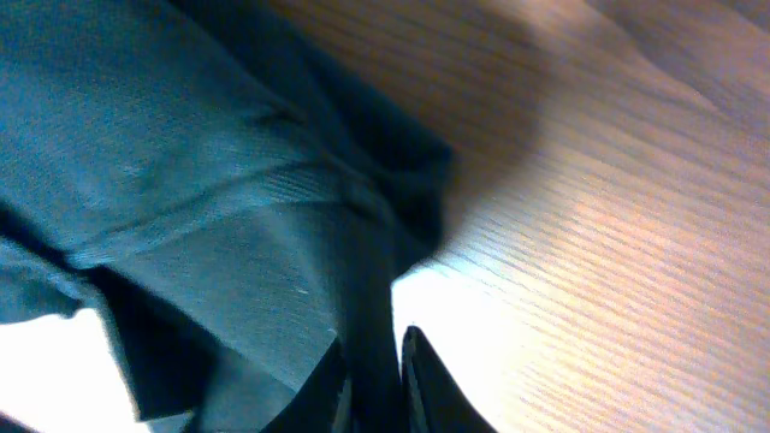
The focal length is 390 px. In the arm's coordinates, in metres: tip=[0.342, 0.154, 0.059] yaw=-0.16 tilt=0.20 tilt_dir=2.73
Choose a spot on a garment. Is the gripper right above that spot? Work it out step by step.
Garment: pixel (223, 181)
Going straight down, the gripper lands at: (414, 245)
Gap right in the picture ≈ -0.064 m
Gap up in the picture ≈ 0.029 m
Picture right, in the arm's axes = (cos(yaw), sin(yaw)) = (cos(-0.16), sin(-0.16)) = (0.987, -0.159)
Picture up, in the arm's axes = (-sin(yaw), cos(yaw)) = (0.159, 0.987)
Move = gap right × picture right + gap up × picture up = -0.064 × (0.987, -0.159) + 0.029 × (0.159, 0.987) = (-0.059, 0.039) m
Goal = tip + move = (0.342, 0.154) + (-0.059, 0.039) = (0.283, 0.193) m
Distance to move = √((-0.059)² + 0.039²) = 0.071 m
Lined up (within 0.02 m)? 0.071 ≥ 0.02, so no
